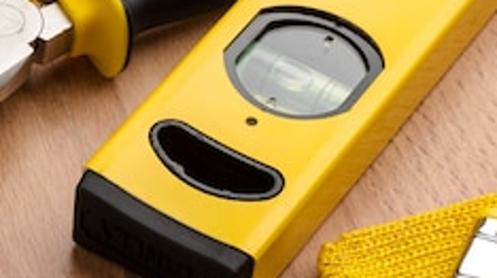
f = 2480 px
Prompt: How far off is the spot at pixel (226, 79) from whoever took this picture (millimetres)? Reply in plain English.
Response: The estimated depth of the spot at pixel (226, 79) from the camera is 640 mm.

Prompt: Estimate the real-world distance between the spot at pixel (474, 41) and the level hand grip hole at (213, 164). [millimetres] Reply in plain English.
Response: Going straight from the spot at pixel (474, 41) to the level hand grip hole at (213, 164) covers 100 mm.

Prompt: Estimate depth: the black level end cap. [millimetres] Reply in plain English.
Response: The z-distance from the camera to the black level end cap is 623 mm.

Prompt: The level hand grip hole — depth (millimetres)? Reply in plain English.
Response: The estimated depth of the level hand grip hole from the camera is 633 mm.

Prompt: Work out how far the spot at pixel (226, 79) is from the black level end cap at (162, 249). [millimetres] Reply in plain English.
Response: The spot at pixel (226, 79) and the black level end cap at (162, 249) sit about 51 mm from each other.

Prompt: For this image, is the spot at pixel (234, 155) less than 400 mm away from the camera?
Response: no

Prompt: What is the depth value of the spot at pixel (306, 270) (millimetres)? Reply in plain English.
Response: From the viewpoint of this photo, the spot at pixel (306, 270) is 643 mm away.

